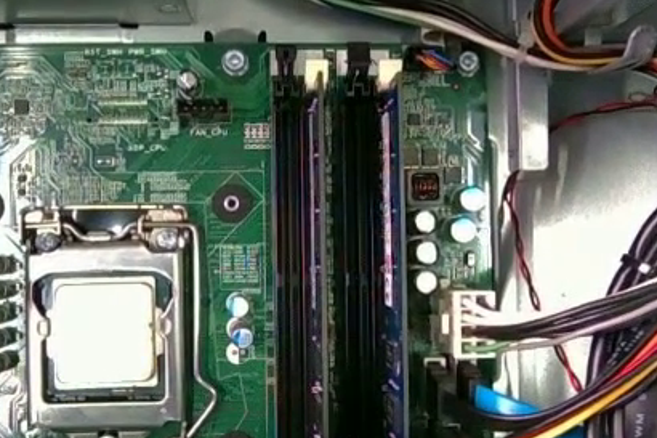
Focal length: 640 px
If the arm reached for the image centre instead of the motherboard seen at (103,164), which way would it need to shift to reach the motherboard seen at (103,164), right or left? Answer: Left
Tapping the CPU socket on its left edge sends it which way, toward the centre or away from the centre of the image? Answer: Toward the centre
